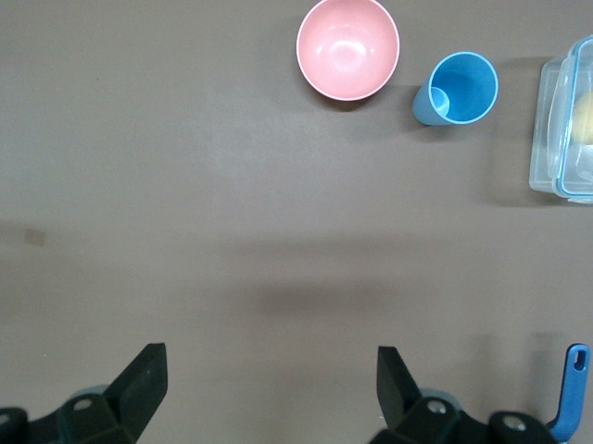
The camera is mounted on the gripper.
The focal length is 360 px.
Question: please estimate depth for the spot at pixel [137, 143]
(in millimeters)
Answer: Close to 533 mm.

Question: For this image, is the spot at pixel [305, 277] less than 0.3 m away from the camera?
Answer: no

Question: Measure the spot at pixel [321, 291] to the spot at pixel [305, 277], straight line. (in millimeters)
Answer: Best guess: 34 mm.

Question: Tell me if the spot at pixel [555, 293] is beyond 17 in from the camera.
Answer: yes

